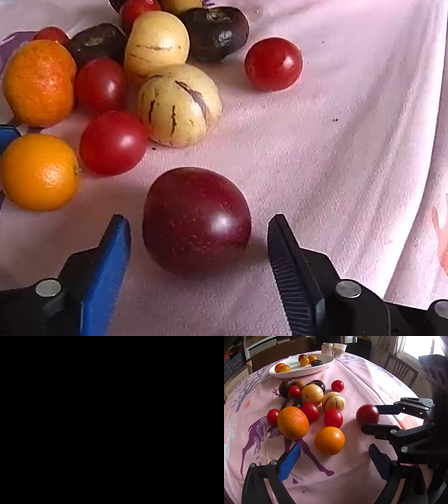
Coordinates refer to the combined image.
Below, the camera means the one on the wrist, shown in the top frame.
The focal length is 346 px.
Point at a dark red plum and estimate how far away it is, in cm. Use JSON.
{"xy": [196, 219], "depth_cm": 10.6}
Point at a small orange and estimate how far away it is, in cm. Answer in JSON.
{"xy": [40, 172], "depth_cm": 13.2}
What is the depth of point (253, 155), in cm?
15.8
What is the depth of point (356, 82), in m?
0.18
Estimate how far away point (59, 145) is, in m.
0.14
